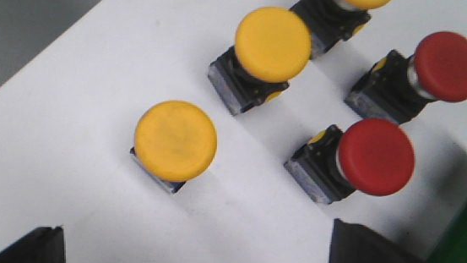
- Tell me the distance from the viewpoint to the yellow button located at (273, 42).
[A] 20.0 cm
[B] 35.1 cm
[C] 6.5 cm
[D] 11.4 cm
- [A] 20.0 cm
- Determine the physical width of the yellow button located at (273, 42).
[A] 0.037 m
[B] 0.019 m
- [A] 0.037 m
